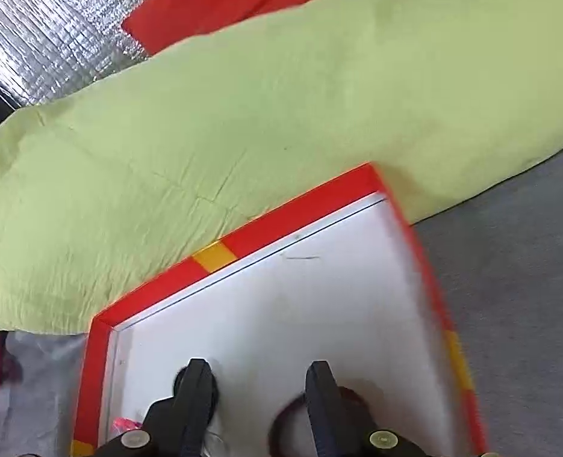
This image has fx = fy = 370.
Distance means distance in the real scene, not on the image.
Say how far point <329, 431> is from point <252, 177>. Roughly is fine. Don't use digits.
one hundred seventy-one millimetres

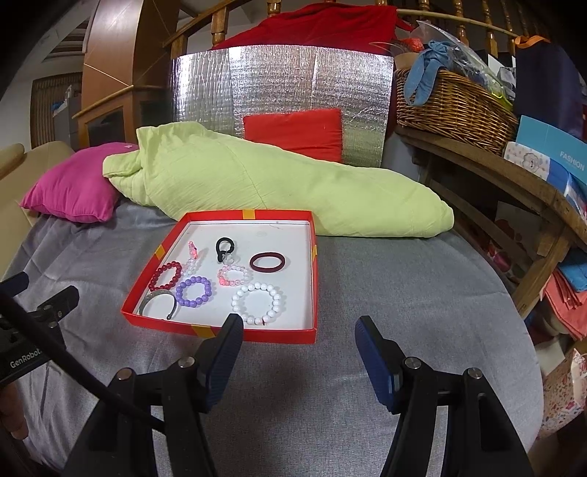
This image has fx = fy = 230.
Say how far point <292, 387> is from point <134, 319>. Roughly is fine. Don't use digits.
two hundred twenty-four millimetres

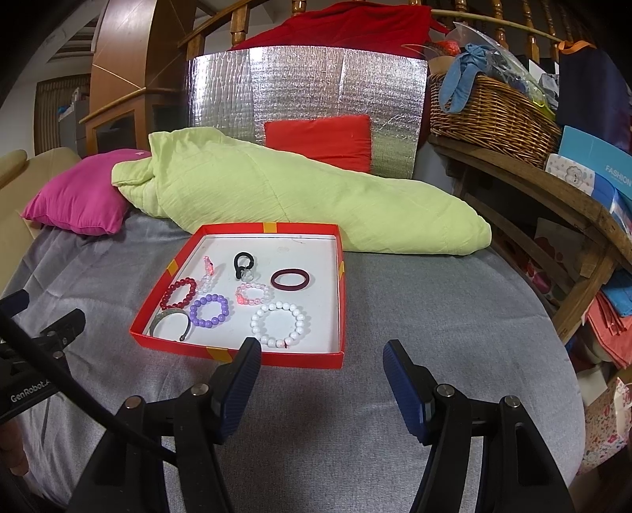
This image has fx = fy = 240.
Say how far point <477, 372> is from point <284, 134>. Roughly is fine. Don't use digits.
nine hundred forty millimetres

